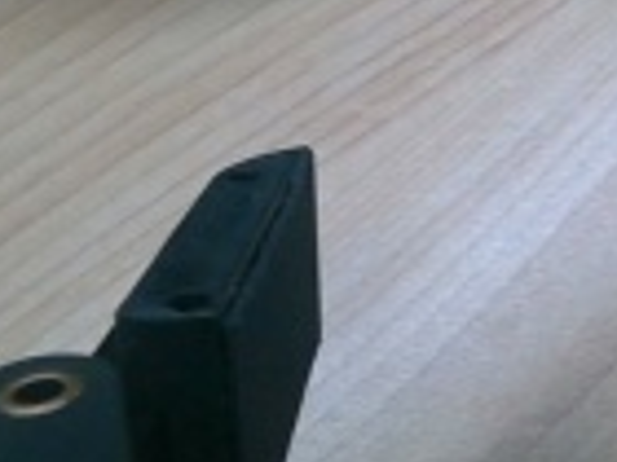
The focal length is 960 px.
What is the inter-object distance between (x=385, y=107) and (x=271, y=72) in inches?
0.91

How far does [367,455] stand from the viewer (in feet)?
0.44

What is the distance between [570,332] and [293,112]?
0.06 m

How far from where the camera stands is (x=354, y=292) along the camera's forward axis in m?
0.15

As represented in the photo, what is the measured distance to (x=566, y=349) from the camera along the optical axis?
138mm

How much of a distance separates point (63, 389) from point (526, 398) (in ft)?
0.27

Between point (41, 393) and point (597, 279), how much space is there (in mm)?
96

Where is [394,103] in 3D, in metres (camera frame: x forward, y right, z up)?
(0.170, 0.016, 0.023)

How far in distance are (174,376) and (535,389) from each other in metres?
0.08

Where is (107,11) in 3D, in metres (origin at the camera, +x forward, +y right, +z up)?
(0.193, -0.039, 0.044)

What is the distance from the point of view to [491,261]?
0.488ft

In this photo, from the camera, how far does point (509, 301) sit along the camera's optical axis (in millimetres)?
144

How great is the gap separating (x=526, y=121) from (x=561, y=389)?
0.05 m

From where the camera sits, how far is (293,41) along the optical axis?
7.17 inches

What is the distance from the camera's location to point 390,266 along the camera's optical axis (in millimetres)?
151

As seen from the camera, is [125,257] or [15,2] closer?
[125,257]

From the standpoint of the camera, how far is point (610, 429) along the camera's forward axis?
131 mm

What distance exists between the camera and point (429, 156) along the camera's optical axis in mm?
162

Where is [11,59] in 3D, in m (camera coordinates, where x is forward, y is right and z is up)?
(0.188, -0.055, 0.033)

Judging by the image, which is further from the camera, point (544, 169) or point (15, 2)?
point (15, 2)
